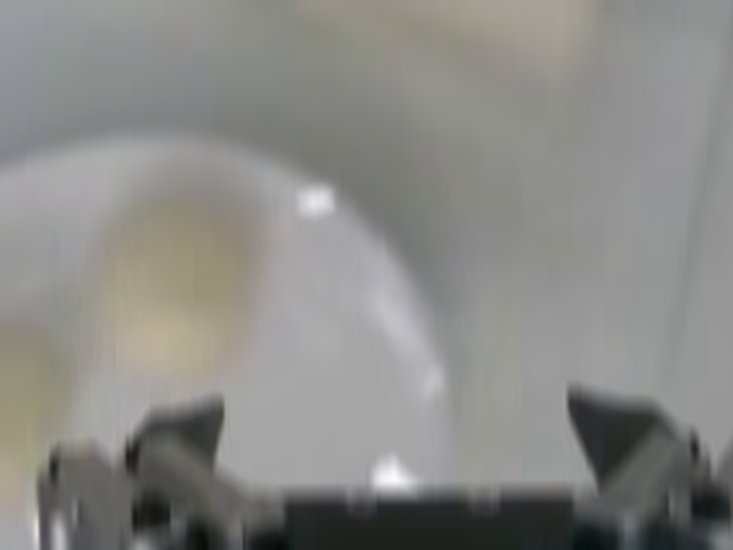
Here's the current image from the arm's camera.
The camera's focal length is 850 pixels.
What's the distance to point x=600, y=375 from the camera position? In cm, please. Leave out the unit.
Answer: 52.8
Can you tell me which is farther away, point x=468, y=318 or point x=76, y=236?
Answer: point x=468, y=318
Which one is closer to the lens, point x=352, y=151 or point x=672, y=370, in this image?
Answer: point x=352, y=151
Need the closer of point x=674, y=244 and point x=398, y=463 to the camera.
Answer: point x=398, y=463
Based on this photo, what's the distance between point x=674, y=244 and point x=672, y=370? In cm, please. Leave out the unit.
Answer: 8.1
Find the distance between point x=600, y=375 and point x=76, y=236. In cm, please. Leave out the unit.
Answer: 31.9
